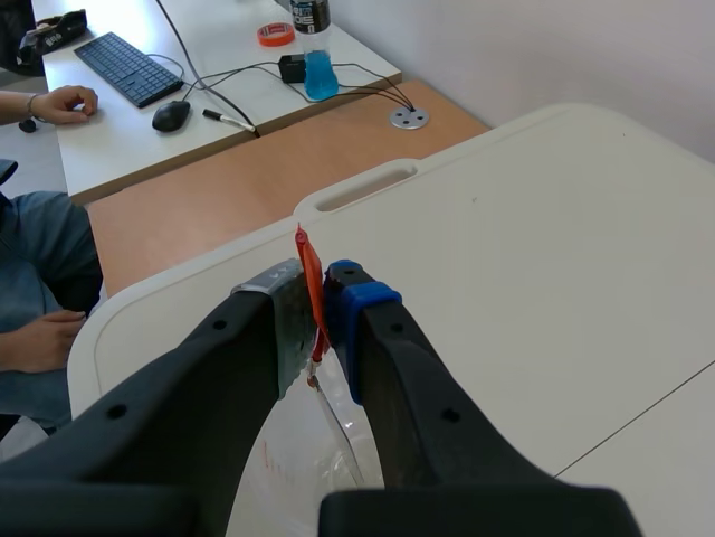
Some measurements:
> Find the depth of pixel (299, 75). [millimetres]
approx. 928 millimetres
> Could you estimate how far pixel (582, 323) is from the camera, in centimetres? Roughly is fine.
approx. 30 centimetres
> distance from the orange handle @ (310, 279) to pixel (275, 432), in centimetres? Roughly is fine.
approx. 19 centimetres
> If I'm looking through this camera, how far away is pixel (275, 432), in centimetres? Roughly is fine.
approx. 27 centimetres
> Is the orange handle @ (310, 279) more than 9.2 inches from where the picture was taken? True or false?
false
